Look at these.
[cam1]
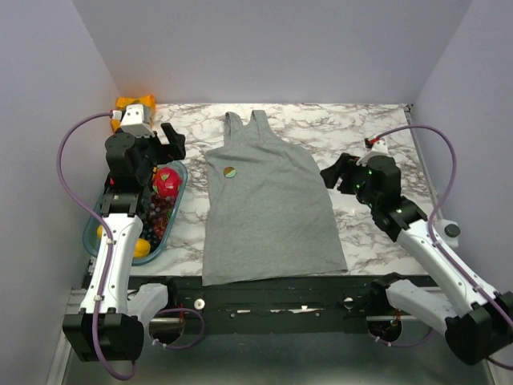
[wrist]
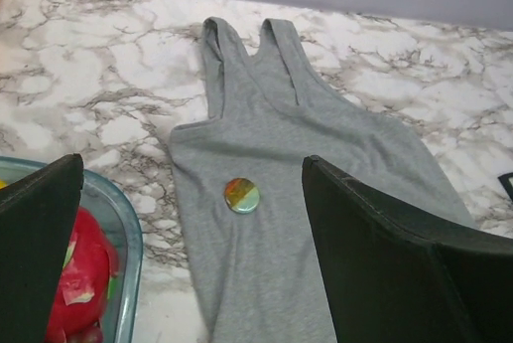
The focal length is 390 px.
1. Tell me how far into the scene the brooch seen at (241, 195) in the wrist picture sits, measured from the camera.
about 478 mm
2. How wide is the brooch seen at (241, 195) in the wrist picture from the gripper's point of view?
about 44 mm
